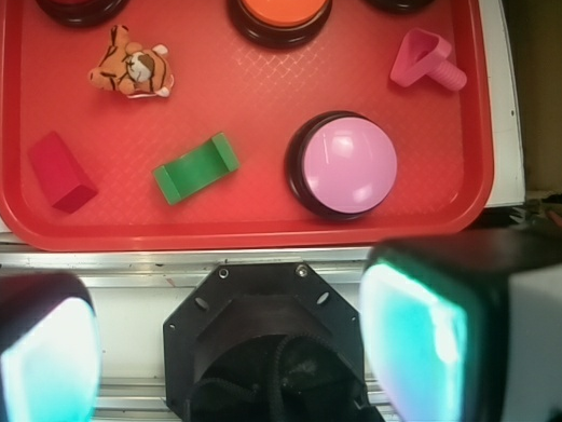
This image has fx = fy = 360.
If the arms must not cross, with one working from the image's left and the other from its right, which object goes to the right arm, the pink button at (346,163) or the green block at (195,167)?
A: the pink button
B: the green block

A: the pink button

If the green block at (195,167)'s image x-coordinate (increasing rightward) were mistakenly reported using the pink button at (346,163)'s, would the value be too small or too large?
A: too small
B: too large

B: too large

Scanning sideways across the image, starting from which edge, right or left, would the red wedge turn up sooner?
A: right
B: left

B: left

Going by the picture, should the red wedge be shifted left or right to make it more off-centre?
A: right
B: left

B: left

